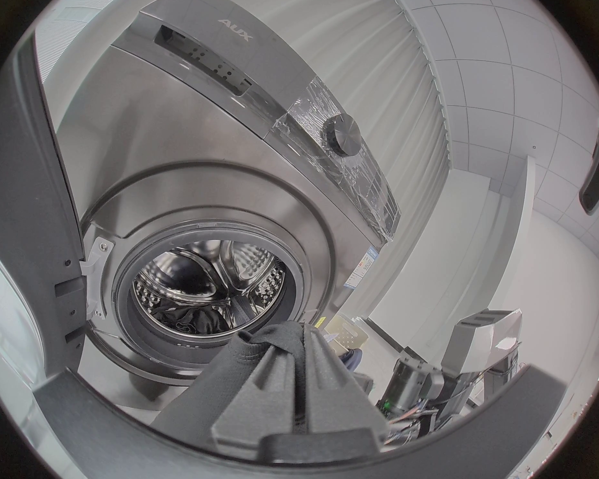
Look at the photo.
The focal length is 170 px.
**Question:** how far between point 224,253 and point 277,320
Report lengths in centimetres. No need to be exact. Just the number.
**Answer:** 27

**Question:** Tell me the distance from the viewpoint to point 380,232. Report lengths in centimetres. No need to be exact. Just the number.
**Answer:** 35

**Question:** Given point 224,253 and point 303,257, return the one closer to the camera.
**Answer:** point 303,257

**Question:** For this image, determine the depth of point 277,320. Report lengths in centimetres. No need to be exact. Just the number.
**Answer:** 35

